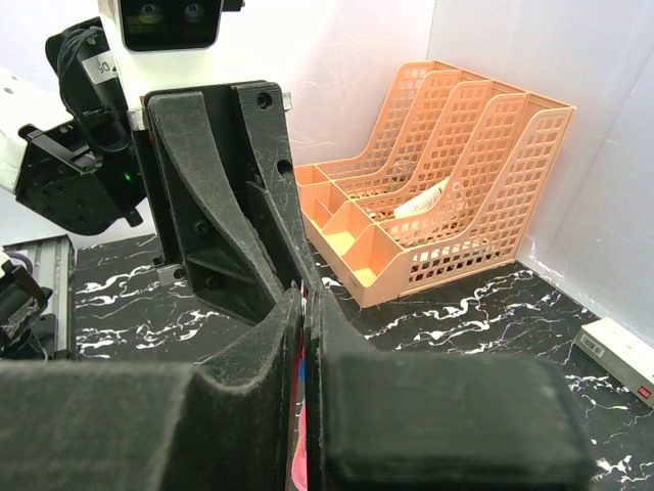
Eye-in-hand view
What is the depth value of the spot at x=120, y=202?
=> approximately 26.2 cm
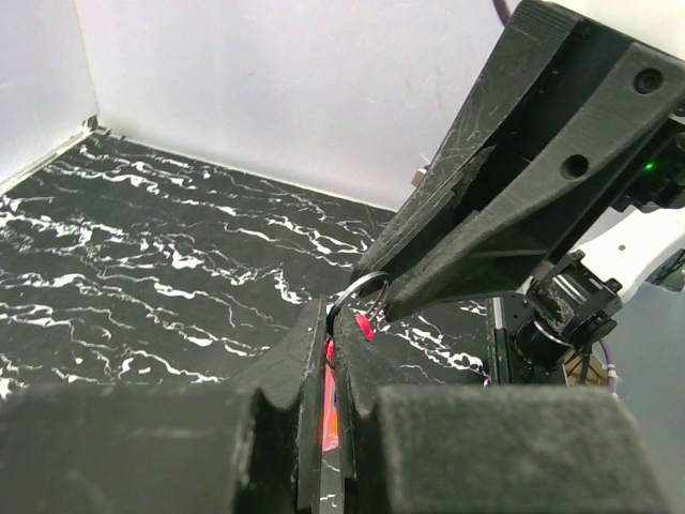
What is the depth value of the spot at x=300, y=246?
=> approximately 61.4 cm
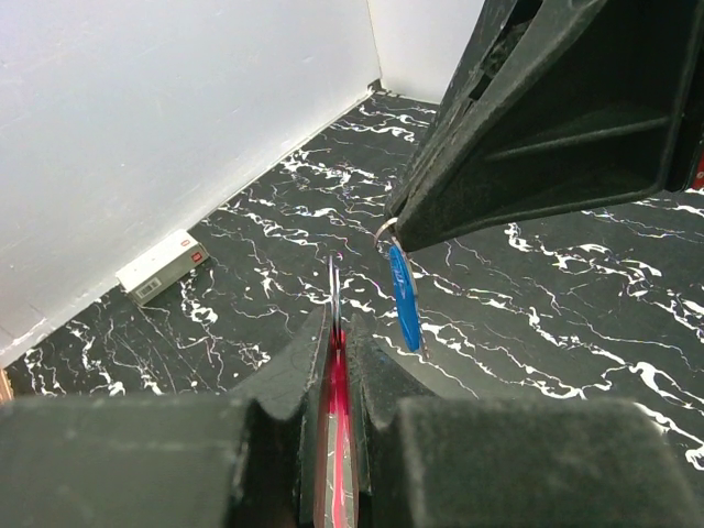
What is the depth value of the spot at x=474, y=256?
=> approximately 49.4 cm
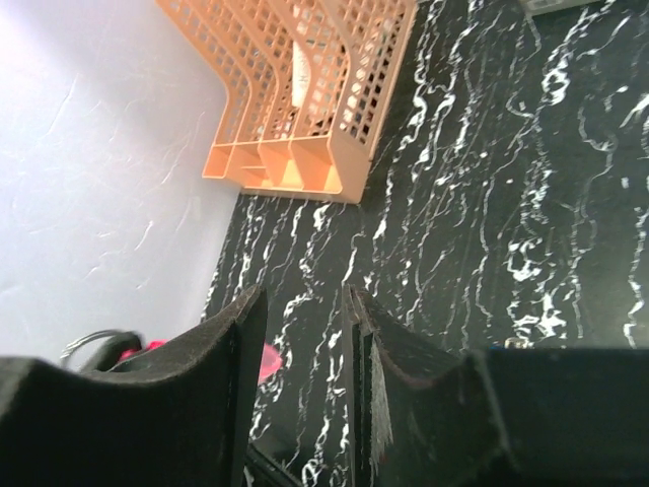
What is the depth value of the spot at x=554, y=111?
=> approximately 41.2 cm
